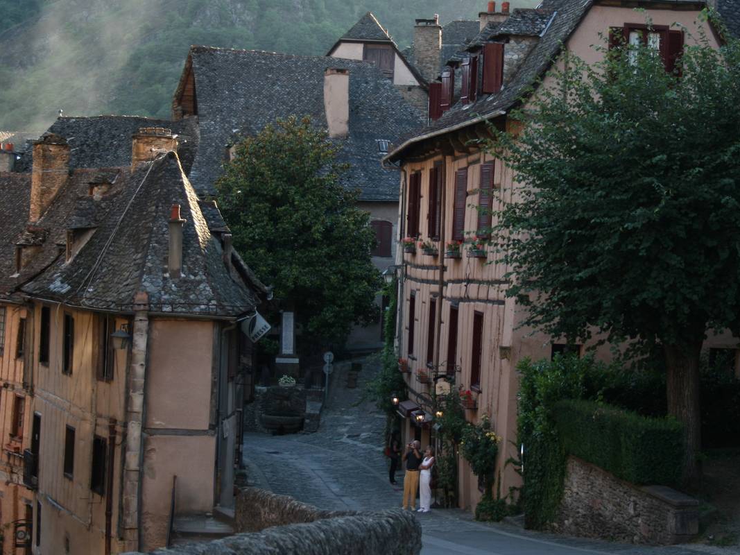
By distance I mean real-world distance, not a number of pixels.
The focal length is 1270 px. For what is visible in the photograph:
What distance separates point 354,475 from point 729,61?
16.4m

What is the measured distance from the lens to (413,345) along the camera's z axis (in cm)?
3155

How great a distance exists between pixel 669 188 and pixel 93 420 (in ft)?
38.2

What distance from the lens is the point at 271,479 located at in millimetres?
29368

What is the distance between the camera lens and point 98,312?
23.3m

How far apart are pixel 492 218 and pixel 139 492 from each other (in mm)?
8326

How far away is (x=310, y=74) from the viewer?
5782 cm

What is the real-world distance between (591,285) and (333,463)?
1656cm

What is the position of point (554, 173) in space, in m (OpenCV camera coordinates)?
(2.67, -1.50, 18.31)

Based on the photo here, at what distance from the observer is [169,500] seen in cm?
2180

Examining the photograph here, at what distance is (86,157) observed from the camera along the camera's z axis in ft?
174

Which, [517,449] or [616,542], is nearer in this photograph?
[616,542]

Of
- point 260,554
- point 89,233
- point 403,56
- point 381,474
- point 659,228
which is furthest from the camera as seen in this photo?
point 403,56

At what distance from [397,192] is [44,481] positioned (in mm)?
26608

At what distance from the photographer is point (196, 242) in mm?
23465

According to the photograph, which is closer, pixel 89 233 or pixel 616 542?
pixel 616 542

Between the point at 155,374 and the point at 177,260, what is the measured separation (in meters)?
2.06

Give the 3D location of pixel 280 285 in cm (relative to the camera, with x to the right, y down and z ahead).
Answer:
(-296, 26, 4207)

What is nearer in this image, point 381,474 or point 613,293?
point 613,293

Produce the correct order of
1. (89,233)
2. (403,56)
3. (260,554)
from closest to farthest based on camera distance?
(260,554)
(89,233)
(403,56)

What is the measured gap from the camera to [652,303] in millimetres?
17389

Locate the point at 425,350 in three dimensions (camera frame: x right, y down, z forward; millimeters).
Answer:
(1306, 1721, 29854)

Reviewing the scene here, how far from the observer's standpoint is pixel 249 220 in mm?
41532
